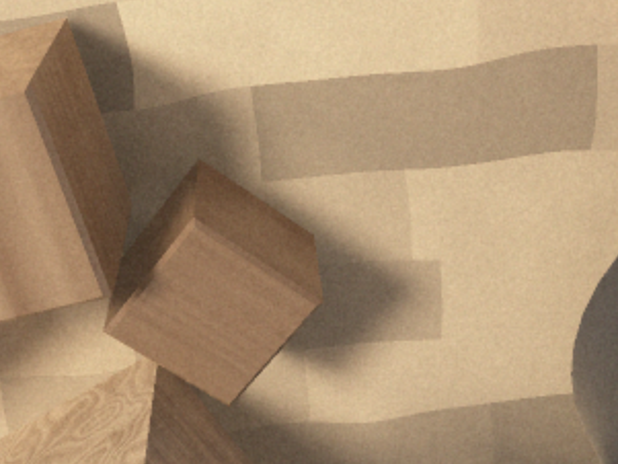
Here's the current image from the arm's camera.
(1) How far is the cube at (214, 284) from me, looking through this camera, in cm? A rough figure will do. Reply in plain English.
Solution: The cube at (214, 284) lies at roughly 19 centimetres from the camera.
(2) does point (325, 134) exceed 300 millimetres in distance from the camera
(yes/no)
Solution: No.
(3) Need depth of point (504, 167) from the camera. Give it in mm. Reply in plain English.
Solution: The camera is separated from point (504, 167) by 222 millimetres.
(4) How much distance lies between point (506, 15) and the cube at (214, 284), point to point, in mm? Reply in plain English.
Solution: The estimated distance from the cube at (214, 284) to point (506, 15) is 79 millimetres.
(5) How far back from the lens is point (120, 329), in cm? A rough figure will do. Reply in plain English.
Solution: Looking through the camera, point (120, 329) is about 20 centimetres away.
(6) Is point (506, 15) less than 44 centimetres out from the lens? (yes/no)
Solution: Yes.
